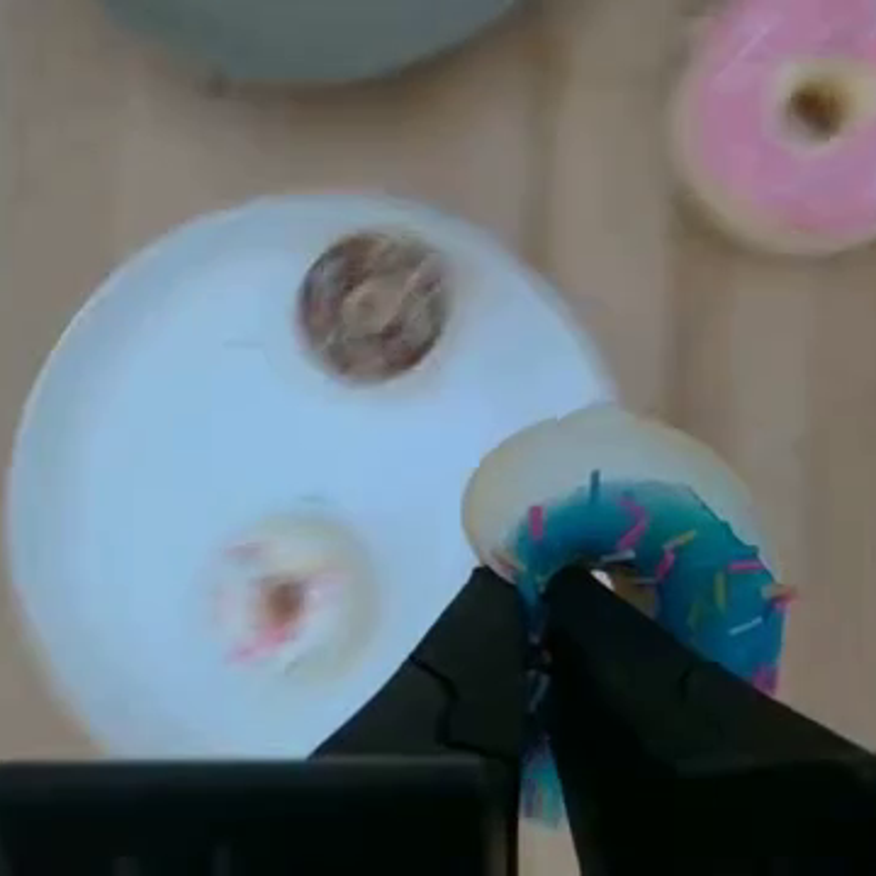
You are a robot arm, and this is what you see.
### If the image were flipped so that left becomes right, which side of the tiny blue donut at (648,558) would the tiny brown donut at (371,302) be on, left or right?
right

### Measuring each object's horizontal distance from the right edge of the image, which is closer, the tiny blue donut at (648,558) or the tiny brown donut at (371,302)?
the tiny blue donut

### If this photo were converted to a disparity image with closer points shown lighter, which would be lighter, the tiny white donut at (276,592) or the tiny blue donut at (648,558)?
the tiny blue donut

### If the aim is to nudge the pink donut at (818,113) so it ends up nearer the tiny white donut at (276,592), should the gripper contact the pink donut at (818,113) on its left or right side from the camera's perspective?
right

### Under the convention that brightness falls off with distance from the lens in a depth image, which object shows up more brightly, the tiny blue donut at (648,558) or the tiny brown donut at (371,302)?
the tiny blue donut

